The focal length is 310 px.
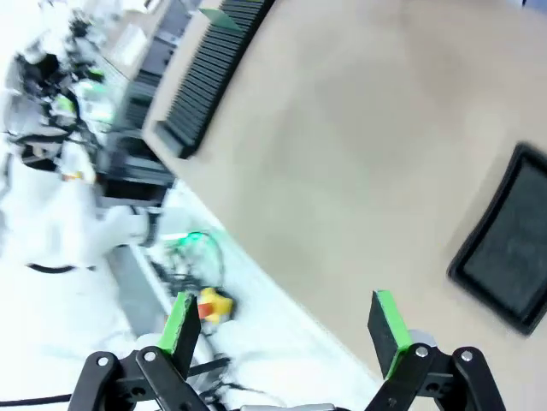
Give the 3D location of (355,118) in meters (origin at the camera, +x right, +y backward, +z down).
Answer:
(0.121, -0.443, -0.142)

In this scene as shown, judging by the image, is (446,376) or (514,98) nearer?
(446,376)

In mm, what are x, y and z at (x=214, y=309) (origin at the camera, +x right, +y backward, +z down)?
(-160, -766, 256)

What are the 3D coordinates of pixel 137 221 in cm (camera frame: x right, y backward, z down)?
(-39.4, -81.1, 2.8)

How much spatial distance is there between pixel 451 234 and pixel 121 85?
1.843 metres

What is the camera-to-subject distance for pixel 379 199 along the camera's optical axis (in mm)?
414

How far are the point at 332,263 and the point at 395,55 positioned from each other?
1.095 feet

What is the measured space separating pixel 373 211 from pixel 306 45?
0.330 metres

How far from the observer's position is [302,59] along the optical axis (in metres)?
0.514

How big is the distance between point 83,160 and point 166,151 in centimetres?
152.5

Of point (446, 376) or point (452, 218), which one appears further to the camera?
point (452, 218)

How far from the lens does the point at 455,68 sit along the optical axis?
1.116ft

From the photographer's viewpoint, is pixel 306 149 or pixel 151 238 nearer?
pixel 306 149

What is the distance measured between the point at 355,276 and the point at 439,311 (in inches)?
5.23

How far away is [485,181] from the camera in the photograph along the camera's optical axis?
317 millimetres

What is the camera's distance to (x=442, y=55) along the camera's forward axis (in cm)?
35.2

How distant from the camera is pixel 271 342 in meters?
0.718

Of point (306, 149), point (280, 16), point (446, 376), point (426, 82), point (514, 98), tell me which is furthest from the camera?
point (280, 16)

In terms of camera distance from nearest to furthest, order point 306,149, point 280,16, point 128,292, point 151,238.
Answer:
point 306,149
point 280,16
point 151,238
point 128,292

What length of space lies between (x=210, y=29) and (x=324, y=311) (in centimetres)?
69.9

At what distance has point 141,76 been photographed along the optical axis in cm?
150.4

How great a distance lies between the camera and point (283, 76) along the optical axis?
541 millimetres

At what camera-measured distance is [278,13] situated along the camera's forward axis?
0.560 metres
